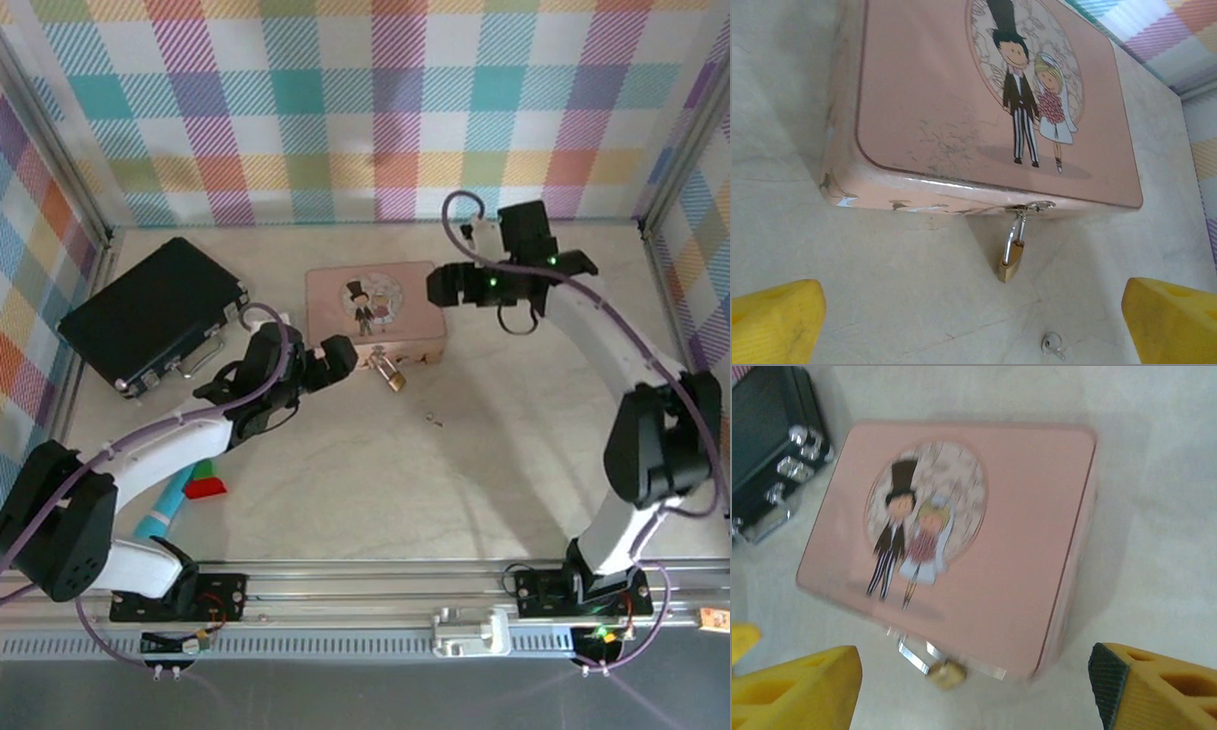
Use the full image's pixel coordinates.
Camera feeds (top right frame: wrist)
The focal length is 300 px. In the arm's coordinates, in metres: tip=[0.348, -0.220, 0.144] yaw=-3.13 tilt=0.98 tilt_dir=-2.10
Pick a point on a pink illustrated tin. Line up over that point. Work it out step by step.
Pink illustrated tin: at (959, 99)
Spot straight below the gripper: (851, 292)
Offset right in the image ≈ 0.018 m
Offset up in the image ≈ 0.098 m
Image right, in the arm's axes = (cos(yaw), sin(yaw)) = (cos(-3.13), sin(-3.13)) = (-1.000, -0.012)
Image up, in the arm's axes = (-sin(yaw), cos(yaw)) = (0.012, -1.000)
Move = offset right × image right + offset up × image up = 0.018 × (-1.000, -0.012) + 0.098 × (0.012, -1.000) = (-0.017, -0.098) m
Target = tip + move = (0.348, -0.220) + (-0.017, -0.098) = (0.331, -0.318) m
Length of the move = √((-0.017)² + (-0.098)²) = 0.099 m
Lined up before the move (within 0.02 m)? 0.099 ≥ 0.02, so no
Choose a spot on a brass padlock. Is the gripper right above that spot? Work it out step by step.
Brass padlock: at (1010, 258)
Spot straight below the gripper: (851, 292)
Offset right in the image ≈ 0.112 m
Offset up in the image ≈ 0.025 m
Image right, in the arm's axes = (cos(yaw), sin(yaw)) = (cos(-3.13), sin(-3.13)) = (-1.000, -0.012)
Image up, in the arm's axes = (-sin(yaw), cos(yaw)) = (0.012, -1.000)
Move = offset right × image right + offset up × image up = 0.112 × (-1.000, -0.012) + 0.025 × (0.012, -1.000) = (-0.112, -0.026) m
Target = tip + move = (0.348, -0.220) + (-0.112, -0.026) = (0.236, -0.246) m
Length of the move = √((-0.112)² + (-0.026)²) = 0.115 m
Lined up (within 0.02 m)? 0.115 ≥ 0.02, so no
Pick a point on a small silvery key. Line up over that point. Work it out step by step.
Small silvery key: at (1053, 347)
Spot straight below the gripper: (851, 292)
Offset right in the image ≈ 0.185 m
Offset up in the image ≈ -0.049 m
Image right, in the arm's axes = (cos(yaw), sin(yaw)) = (cos(-3.13), sin(-3.13)) = (-1.000, -0.012)
Image up, in the arm's axes = (-sin(yaw), cos(yaw)) = (0.012, -1.000)
Move = offset right × image right + offset up × image up = 0.185 × (-1.000, -0.012) + (-0.049) × (0.012, -1.000) = (-0.186, 0.047) m
Target = tip + move = (0.348, -0.220) + (-0.186, 0.047) = (0.162, -0.173) m
Length of the move = √((-0.186)² + 0.047²) = 0.192 m
Lined up before the move (within 0.02 m)? 0.192 ≥ 0.02, so no
